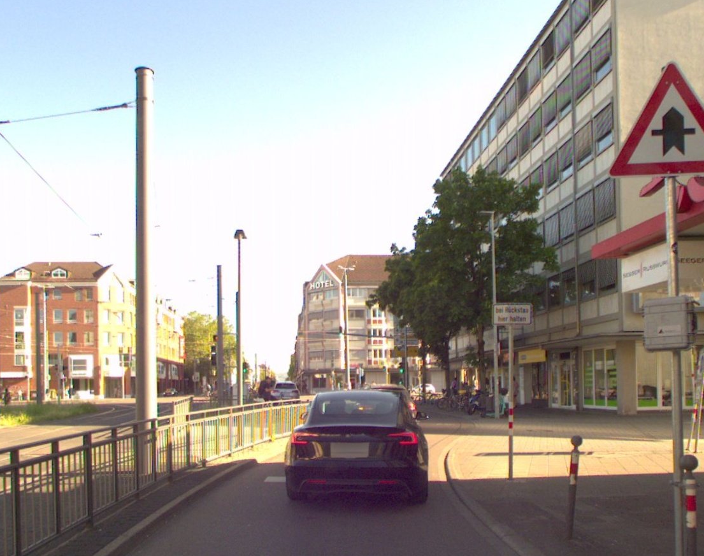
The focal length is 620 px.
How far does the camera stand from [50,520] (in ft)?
16.0

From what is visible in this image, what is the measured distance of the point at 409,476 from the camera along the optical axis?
7082 mm

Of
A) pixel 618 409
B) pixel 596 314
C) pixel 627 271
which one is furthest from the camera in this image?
pixel 596 314

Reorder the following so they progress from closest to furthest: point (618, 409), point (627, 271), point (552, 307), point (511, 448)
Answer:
point (627, 271) → point (511, 448) → point (618, 409) → point (552, 307)

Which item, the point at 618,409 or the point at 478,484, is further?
the point at 618,409

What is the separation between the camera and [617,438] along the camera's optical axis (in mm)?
16175

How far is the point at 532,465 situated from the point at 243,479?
16.8ft

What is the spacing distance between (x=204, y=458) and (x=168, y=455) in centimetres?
152

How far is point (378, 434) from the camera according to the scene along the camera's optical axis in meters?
7.17

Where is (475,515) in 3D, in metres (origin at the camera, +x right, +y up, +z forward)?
(1.40, -2.69, 6.88)

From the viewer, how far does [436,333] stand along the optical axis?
3342cm

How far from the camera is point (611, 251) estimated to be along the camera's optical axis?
378 inches

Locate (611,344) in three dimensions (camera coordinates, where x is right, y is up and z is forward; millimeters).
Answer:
(10917, -2950, 27237)

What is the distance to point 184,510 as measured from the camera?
697 centimetres

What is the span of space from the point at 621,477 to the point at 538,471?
1296 mm

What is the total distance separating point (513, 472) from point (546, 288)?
2547cm

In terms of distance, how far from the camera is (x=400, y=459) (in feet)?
23.4

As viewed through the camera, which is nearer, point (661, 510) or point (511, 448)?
point (661, 510)

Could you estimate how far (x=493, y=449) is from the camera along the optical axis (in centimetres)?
1334

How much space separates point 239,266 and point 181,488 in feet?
20.2

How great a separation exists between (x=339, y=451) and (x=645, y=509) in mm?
3455

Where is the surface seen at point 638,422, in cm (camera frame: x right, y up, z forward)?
(988, -509, 2199)

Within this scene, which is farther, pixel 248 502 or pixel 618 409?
pixel 618 409
